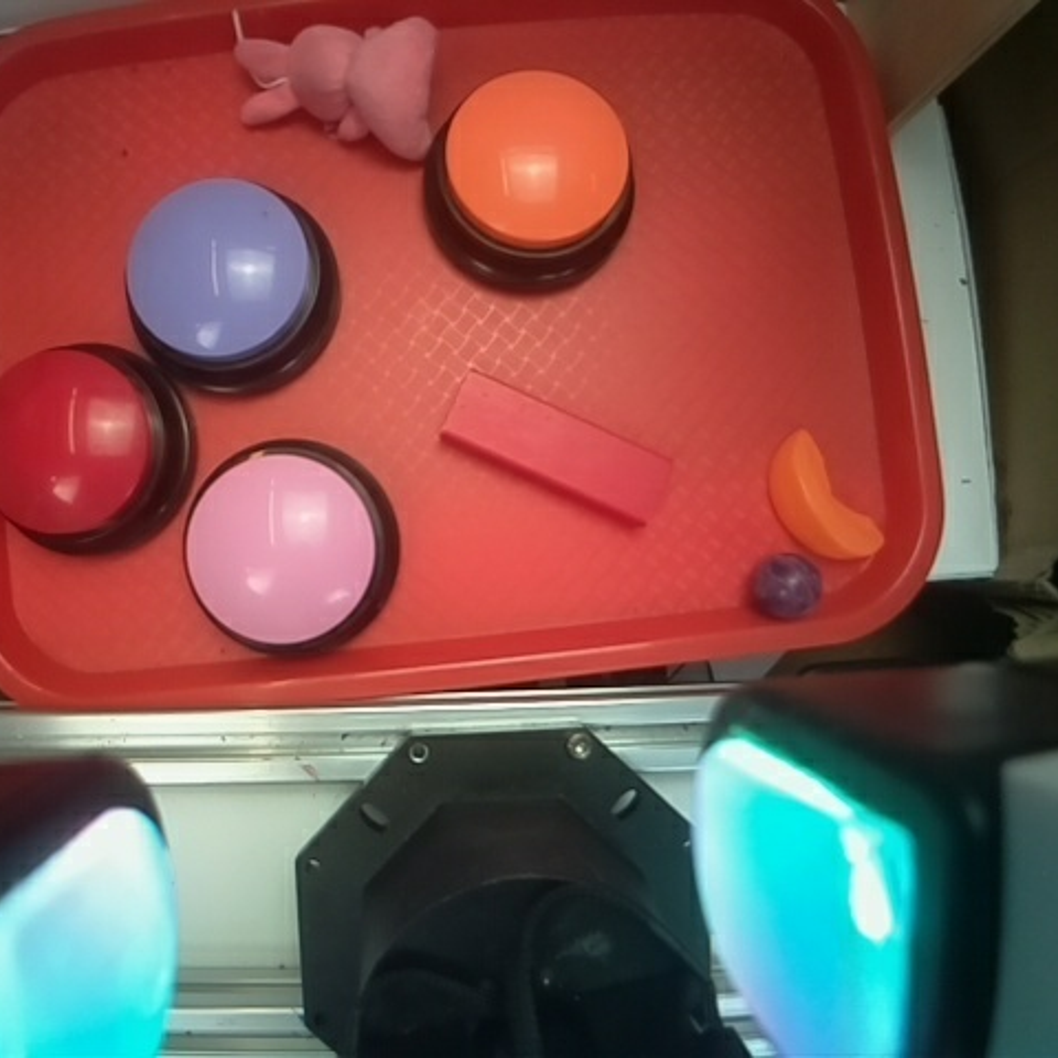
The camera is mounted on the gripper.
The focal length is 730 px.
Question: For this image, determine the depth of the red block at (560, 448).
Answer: Depth: 289 mm.

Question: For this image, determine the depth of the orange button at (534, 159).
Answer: Depth: 269 mm.

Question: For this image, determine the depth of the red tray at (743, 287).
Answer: Depth: 305 mm.

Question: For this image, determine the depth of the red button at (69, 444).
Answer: Depth: 277 mm.

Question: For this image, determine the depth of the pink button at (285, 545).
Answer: Depth: 274 mm.

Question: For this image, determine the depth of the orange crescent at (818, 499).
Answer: Depth: 296 mm.

